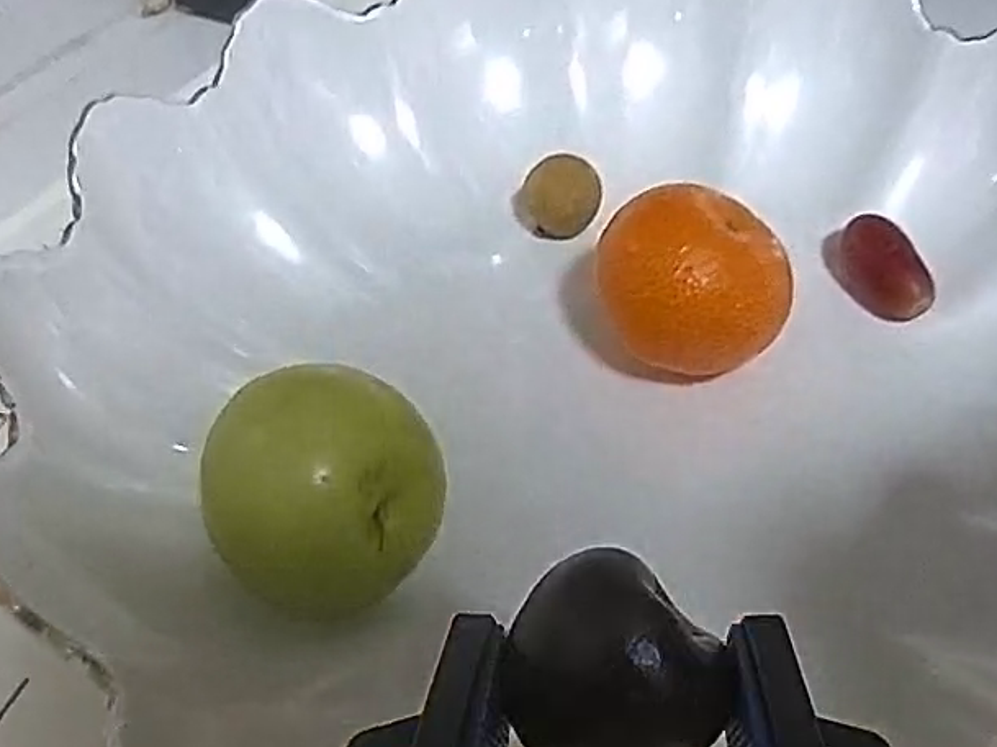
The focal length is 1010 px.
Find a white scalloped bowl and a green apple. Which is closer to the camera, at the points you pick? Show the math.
White scalloped bowl: pixel (89, 162), depth ≈ 21.4 cm
Green apple: pixel (321, 490), depth ≈ 17.6 cm
Compare the depths: 17.6 < 21.4
Closer: green apple
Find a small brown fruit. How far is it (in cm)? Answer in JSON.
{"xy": [559, 195], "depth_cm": 27.4}
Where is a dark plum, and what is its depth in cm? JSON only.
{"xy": [621, 670], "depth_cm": 10.7}
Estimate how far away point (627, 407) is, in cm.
24.2
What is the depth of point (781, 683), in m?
0.104
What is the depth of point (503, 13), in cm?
28.3
